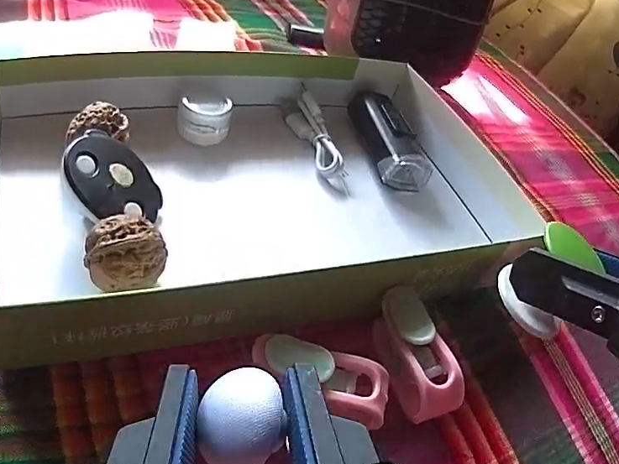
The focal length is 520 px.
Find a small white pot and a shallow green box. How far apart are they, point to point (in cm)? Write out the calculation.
Small white pot: at (204, 117), depth ≈ 24.1 cm
Shallow green box: at (154, 328), depth ≈ 16.0 cm
Gap in the image plane ≈ 8.8 cm
Depth gap = 24.1 − 16.0 = 8.1 cm
Straight-line distance = √(gap in the image plane² + depth gap²) = √(8.8² + 8.1²) = 12.0 cm
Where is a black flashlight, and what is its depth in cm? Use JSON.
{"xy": [388, 153], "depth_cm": 25.3}
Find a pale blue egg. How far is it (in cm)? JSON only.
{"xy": [240, 419], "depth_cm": 10.5}
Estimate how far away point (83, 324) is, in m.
0.147
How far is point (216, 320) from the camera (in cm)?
16.7
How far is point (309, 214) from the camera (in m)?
0.234
